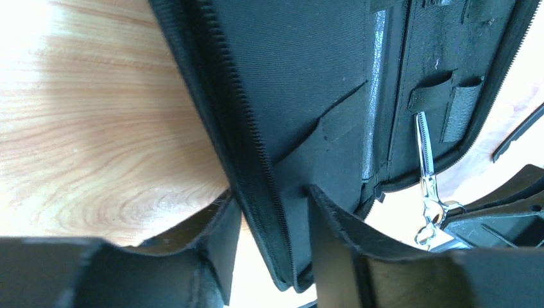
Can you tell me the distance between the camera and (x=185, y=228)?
8.5cm

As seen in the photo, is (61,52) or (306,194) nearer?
(61,52)

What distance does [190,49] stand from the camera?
7.7 centimetres

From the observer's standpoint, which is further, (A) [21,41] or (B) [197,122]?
(B) [197,122]

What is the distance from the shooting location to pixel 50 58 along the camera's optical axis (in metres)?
0.083

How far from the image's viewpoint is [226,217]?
98mm

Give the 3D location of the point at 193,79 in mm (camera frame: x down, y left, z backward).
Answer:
(-23, 25, -81)

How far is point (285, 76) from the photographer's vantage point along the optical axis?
0.104 m

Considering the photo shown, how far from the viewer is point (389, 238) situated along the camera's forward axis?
8.0 cm

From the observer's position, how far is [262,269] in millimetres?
214

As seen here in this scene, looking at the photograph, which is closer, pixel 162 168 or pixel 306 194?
pixel 162 168

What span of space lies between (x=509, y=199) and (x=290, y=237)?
9.80 inches

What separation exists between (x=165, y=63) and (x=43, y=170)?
0.058 metres

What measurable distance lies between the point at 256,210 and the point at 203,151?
0.037 m

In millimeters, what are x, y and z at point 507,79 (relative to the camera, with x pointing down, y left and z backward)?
(-74, -220, -261)

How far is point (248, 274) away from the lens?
0.683 feet

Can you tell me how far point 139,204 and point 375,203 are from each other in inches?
8.01
